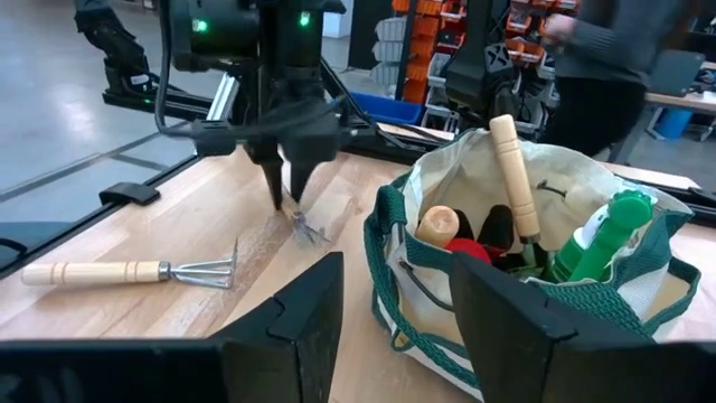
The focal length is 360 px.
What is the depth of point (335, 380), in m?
0.242
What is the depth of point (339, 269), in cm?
9.4
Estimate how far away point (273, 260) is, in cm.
33.7
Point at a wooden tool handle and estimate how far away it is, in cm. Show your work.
Pixel: (503, 132)
Endpoints: (499, 116), (530, 239)
Apparent size = sqrt((530 - 499)**2 + (239 - 116)**2) = 127 px
Actual size ~ 9.3 cm
Depth = focal length * actual size / apparent size = 360 * 9.3 / 127 = 26.4 cm
